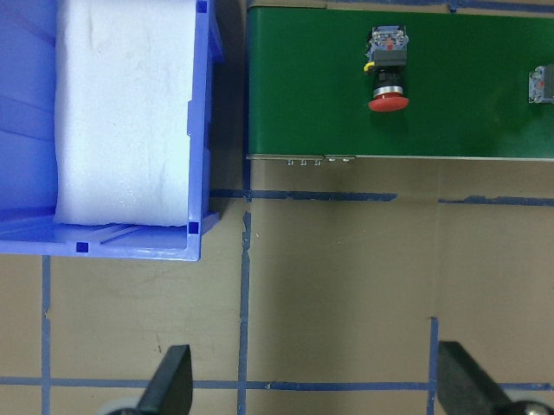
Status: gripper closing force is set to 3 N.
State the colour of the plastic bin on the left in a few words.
Blue

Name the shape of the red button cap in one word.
Round

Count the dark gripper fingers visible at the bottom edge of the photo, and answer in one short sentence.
There are two gripper fingers.

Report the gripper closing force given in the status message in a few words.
3 N

I need to know: is the red-capped button at (389, 103) nearer the camera than the spot at (380, 319) is?
yes

